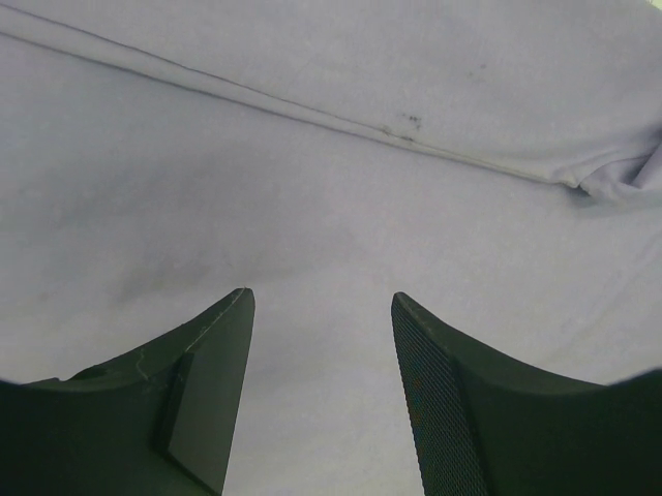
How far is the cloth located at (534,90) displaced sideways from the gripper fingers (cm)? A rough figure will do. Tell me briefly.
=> 12 centimetres right, roughly.
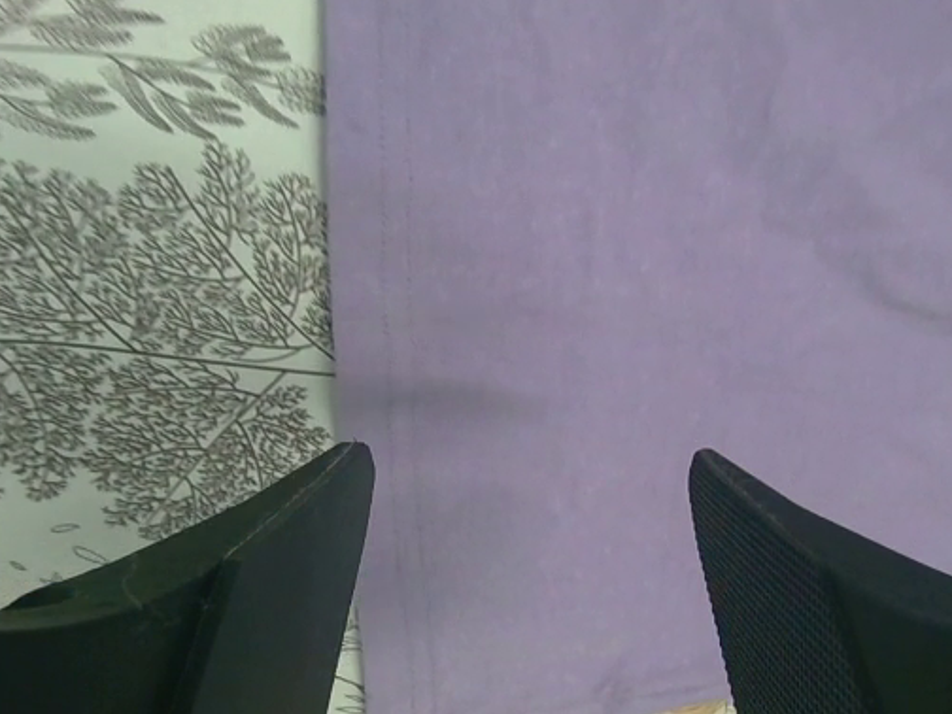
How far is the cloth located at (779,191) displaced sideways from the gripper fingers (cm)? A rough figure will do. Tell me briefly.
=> 7 centimetres right, roughly.
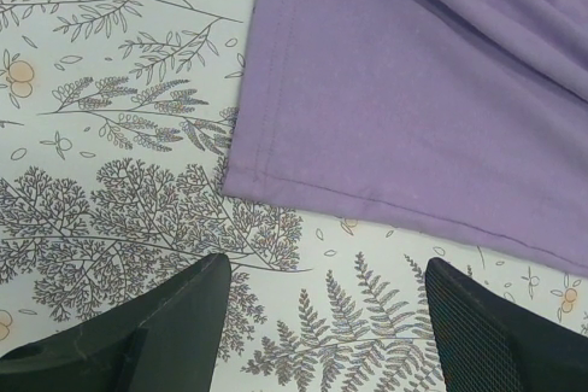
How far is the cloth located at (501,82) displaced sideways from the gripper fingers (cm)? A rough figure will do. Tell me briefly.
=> 10 centimetres right, roughly.
